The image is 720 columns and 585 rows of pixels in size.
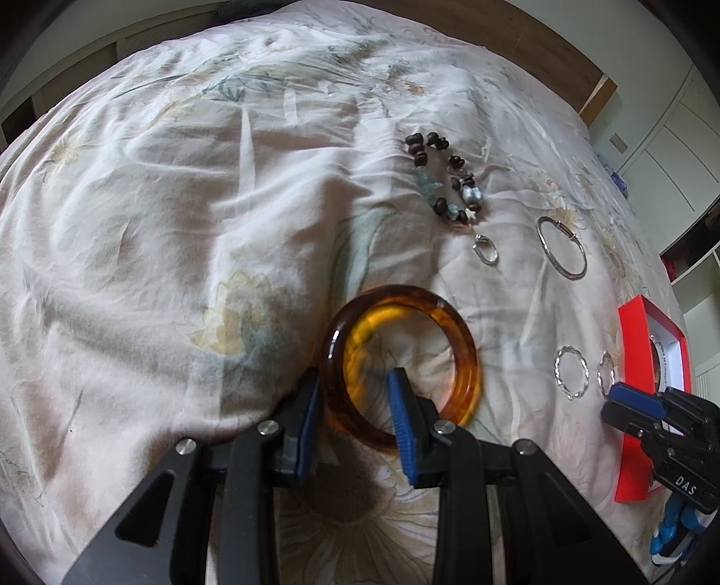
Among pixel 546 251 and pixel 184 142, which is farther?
pixel 546 251

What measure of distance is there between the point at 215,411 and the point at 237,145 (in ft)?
0.482

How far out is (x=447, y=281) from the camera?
0.493 feet

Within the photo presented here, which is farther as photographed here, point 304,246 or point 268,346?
point 304,246

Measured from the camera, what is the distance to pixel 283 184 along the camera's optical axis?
0.126 metres

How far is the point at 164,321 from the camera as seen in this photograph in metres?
0.088

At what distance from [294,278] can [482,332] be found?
0.104 m

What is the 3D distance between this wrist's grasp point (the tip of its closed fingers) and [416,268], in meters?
0.061

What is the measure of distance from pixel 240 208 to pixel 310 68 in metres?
0.228

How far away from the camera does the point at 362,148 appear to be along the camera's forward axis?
6.34 inches

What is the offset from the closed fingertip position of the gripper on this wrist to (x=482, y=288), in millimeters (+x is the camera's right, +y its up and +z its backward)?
(76, 44, -24)

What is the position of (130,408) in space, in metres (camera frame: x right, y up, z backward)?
(-0.074, -0.035, -0.063)

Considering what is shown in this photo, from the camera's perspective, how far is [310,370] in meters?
0.102

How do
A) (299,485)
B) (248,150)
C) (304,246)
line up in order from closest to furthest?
(299,485) → (304,246) → (248,150)

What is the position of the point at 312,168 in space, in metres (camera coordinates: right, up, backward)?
(-0.023, 0.071, -0.133)

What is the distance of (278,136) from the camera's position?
5.84 inches

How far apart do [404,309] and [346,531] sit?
10.2cm

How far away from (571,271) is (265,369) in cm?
26.4

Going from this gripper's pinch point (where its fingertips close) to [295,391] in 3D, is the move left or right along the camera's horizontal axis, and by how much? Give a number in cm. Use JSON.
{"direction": "left", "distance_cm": 2.1}

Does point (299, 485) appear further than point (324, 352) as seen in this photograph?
No

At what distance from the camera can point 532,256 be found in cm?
18.1

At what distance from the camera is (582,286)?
0.634ft

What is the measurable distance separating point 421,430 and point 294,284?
0.068 m

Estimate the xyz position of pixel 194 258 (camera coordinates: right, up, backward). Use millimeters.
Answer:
(-70, 19, -103)

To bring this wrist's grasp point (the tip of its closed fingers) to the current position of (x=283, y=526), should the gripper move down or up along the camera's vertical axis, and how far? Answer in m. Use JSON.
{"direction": "down", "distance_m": 0.049}

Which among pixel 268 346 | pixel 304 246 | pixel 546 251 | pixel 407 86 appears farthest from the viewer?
pixel 407 86

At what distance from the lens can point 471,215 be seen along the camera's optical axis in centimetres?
17.5
